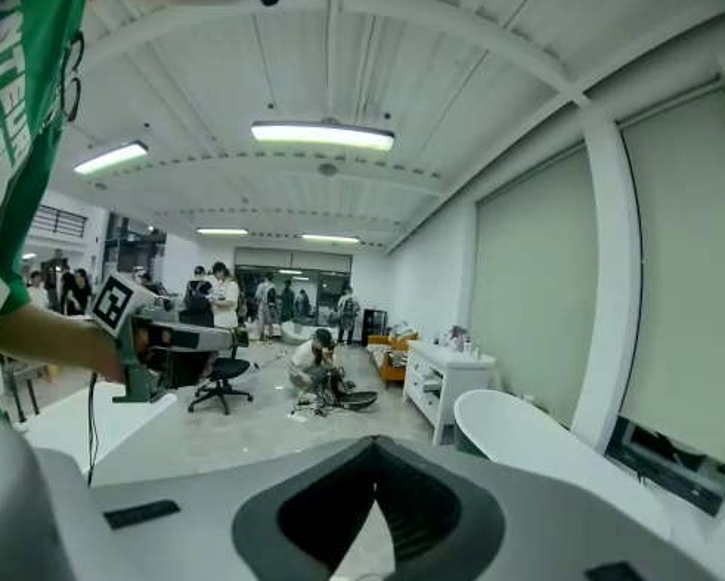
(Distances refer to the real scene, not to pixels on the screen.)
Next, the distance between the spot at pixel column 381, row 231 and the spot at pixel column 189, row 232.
roughly 187.6 inches
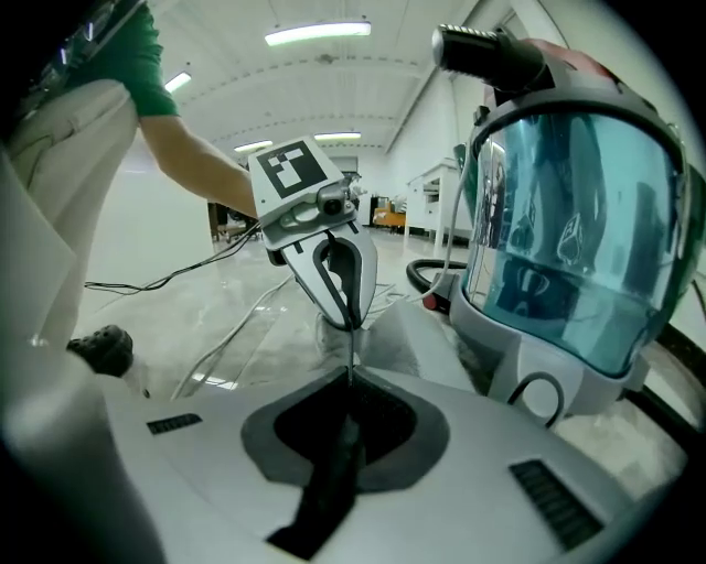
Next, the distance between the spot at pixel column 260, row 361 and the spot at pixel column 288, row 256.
roughly 7.0 inches
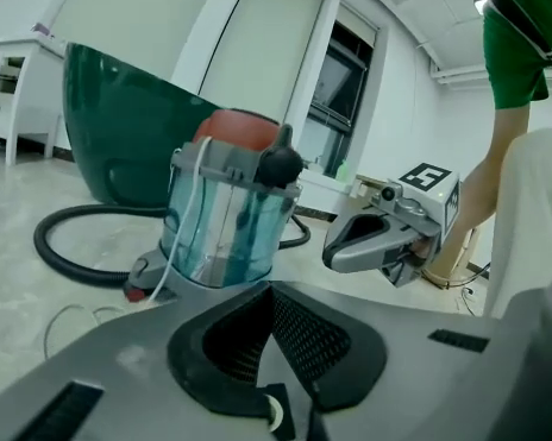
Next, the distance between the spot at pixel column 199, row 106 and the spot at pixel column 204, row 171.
roughly 20.0 inches
